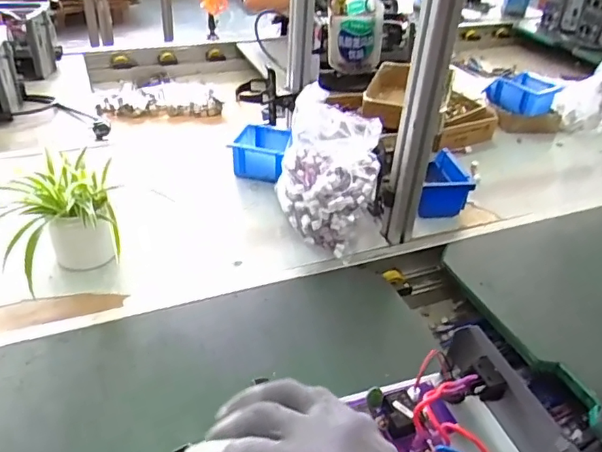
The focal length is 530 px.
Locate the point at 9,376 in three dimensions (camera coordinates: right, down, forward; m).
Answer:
(-0.346, 0.179, 0.626)

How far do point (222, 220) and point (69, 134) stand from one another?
474mm

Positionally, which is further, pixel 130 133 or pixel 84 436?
pixel 130 133

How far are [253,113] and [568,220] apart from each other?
0.831m

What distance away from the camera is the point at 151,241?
0.821 m

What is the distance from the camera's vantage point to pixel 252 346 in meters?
0.687

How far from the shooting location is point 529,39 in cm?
193.7

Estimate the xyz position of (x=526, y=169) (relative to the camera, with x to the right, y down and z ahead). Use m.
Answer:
(0.531, -0.132, 1.251)

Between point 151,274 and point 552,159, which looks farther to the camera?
point 552,159

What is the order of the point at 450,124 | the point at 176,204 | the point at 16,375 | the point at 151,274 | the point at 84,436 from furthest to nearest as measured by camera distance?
the point at 450,124 > the point at 176,204 > the point at 151,274 > the point at 16,375 > the point at 84,436

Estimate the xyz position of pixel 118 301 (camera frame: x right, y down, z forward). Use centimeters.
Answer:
(-25.6, 10.6, 73.9)

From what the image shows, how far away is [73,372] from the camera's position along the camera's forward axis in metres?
0.631

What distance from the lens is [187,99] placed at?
4.679ft

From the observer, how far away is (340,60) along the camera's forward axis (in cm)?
61.8

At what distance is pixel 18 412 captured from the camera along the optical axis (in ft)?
1.912

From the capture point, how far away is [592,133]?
1.189 m

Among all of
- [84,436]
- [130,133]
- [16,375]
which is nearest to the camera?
[84,436]

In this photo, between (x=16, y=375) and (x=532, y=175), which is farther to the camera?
(x=532, y=175)

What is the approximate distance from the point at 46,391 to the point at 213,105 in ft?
3.140

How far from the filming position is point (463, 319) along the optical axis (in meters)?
0.827

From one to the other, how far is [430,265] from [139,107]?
887 millimetres

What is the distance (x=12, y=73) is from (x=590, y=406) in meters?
1.252

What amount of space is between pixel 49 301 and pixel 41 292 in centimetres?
2.7
